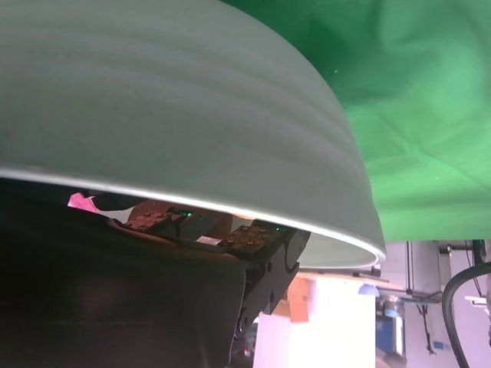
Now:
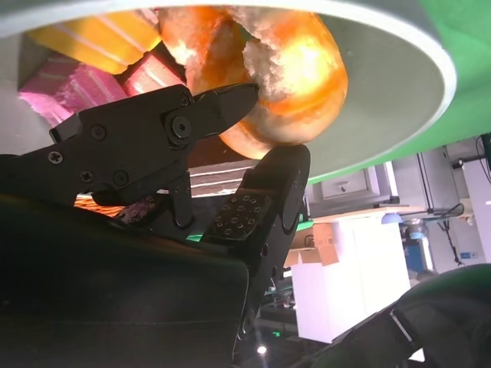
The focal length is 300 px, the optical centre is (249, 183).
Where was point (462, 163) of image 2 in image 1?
[450, 250]
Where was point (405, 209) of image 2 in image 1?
[384, 284]
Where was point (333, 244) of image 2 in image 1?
[306, 302]
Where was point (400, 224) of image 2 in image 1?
[378, 297]
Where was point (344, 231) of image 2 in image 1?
[319, 292]
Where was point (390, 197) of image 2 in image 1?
[372, 269]
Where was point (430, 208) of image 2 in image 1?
[409, 288]
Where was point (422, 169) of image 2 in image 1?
[409, 247]
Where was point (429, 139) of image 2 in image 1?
[407, 231]
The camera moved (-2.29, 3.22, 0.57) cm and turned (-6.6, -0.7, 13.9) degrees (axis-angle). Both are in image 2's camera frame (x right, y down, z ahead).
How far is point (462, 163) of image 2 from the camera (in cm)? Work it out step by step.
In image 1: (450, 250)
Lens distortion: small
Corrected for the turn = (450, 250) rotated by (6.6, 0.7, -13.9) degrees = (459, 165)
Parallax in x = 459 - 462 = -3 px, too small to triangulate
Depth: about 345.7 cm
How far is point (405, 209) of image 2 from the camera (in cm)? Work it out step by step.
In image 1: (384, 284)
Lens distortion: small
Corrected for the turn = (384, 284) rotated by (6.6, 0.7, -13.9) degrees = (401, 213)
Parallax in x = 401 - 405 = -4 px, too small to triangulate
Depth: about 212.2 cm
